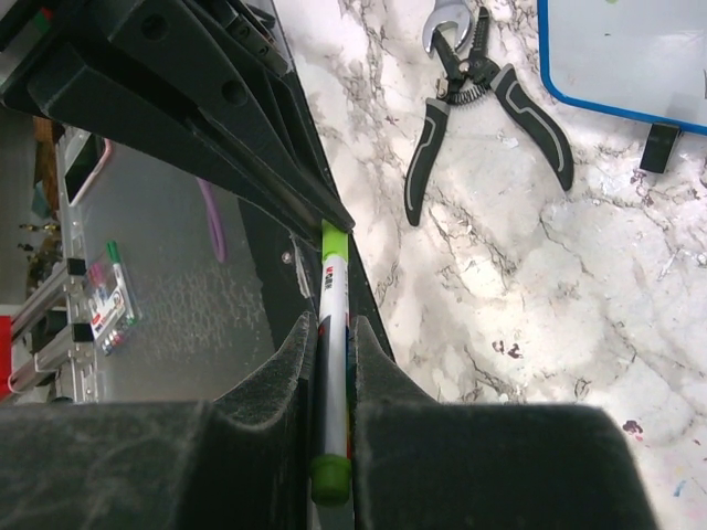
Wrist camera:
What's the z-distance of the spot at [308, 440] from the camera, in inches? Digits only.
3.6
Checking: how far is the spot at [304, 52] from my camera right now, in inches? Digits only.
18.1
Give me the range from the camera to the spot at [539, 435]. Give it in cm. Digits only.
3.3
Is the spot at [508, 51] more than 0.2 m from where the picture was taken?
Yes
